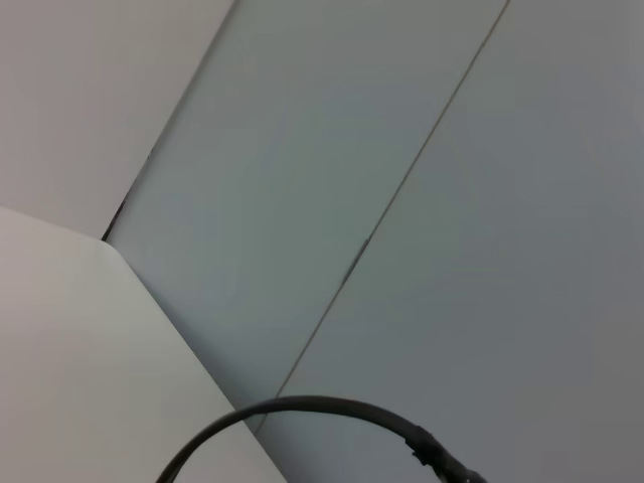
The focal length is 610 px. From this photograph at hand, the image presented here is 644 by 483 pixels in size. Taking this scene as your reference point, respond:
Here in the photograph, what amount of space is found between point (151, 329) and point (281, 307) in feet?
0.483

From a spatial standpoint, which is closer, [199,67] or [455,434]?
[455,434]

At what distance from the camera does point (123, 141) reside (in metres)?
0.776

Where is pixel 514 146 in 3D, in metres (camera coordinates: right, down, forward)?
(0.142, -0.074, 0.468)

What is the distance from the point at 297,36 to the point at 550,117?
33.0 centimetres

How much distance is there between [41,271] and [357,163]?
0.336 metres

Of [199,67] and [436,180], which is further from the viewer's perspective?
[199,67]

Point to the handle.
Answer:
(303, 408)

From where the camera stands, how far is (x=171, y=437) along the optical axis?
46.8 centimetres

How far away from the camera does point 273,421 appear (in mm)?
558

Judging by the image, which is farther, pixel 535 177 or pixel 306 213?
pixel 306 213

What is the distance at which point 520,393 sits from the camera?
409 millimetres

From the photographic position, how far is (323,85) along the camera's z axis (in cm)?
63.3

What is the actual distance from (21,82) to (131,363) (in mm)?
356

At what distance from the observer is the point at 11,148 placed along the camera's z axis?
70.5 centimetres

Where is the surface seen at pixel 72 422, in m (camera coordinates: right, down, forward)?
(-0.174, 0.122, 0.418)

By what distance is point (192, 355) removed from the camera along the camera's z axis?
0.633 metres

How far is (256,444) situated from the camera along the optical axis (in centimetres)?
53.3
